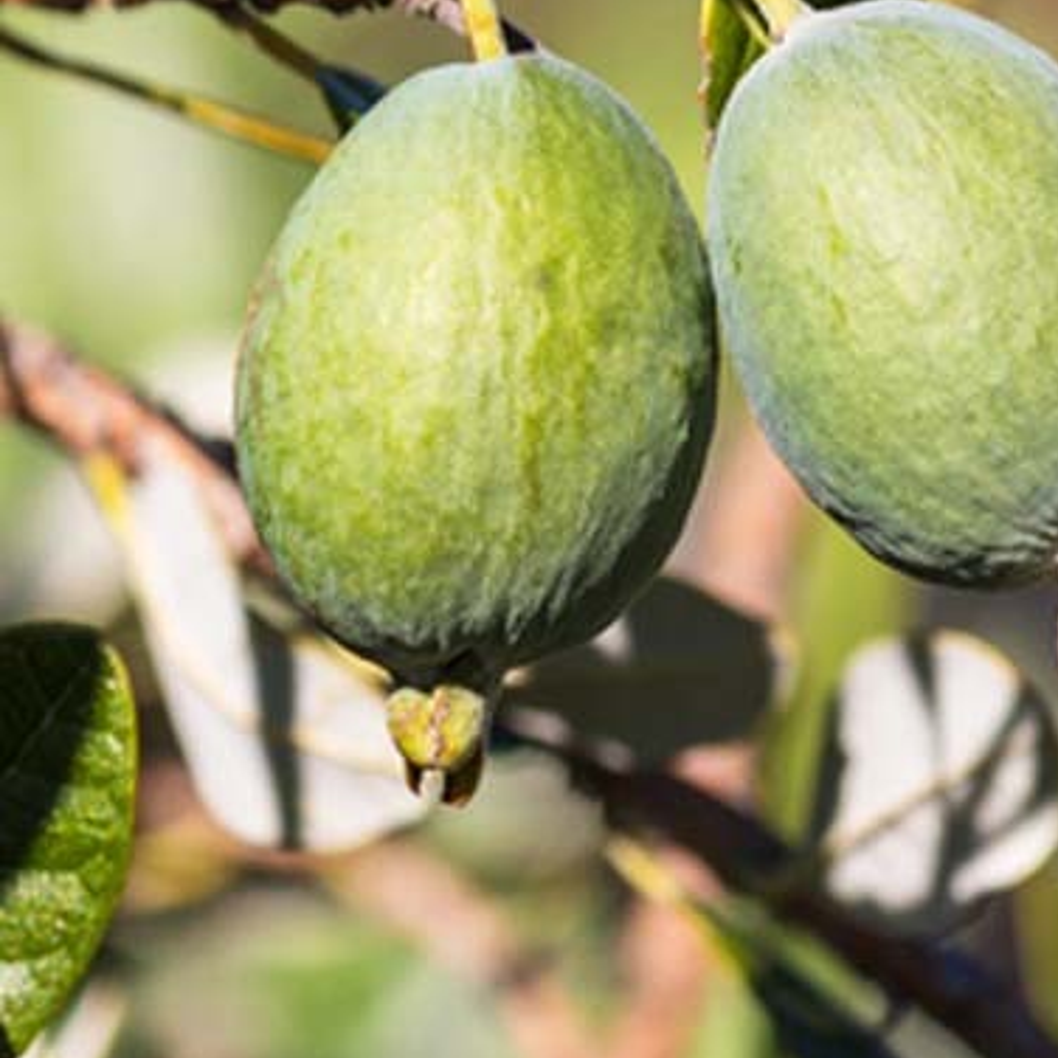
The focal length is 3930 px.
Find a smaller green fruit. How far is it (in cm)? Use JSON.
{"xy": [479, 386], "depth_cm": 30.9}
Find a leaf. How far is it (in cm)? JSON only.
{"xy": [251, 682], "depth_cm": 39.8}
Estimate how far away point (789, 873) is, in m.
0.398
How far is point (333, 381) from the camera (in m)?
0.311
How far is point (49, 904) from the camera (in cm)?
32.8
